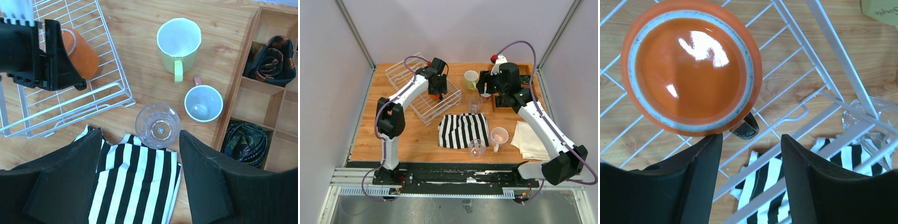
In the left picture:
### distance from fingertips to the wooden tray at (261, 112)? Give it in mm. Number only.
347

